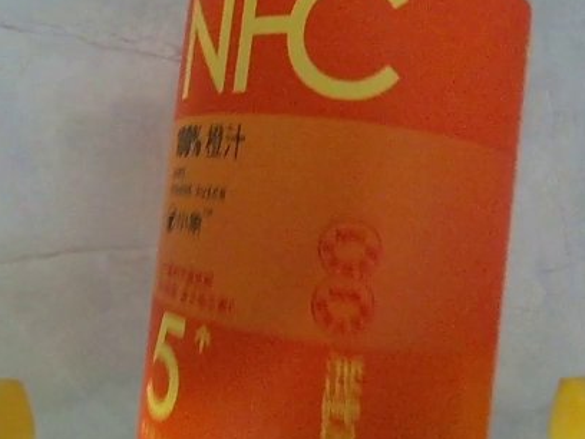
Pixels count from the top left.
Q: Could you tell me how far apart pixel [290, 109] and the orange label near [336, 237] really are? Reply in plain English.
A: Straight line: 1.7 centimetres.
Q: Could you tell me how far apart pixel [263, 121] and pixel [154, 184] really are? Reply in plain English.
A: Straight line: 5.6 centimetres.
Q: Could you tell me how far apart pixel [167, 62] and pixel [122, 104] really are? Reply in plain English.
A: Straight line: 1.3 centimetres.
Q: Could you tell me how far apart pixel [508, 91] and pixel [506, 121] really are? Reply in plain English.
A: Straight line: 0.4 centimetres.
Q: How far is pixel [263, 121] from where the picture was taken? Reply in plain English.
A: About 7.3 centimetres from the camera.
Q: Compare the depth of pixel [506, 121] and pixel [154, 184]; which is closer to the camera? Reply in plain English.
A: Pixel [506, 121], it seems.
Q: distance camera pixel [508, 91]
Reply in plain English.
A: Its depth is about 7.9 centimetres.
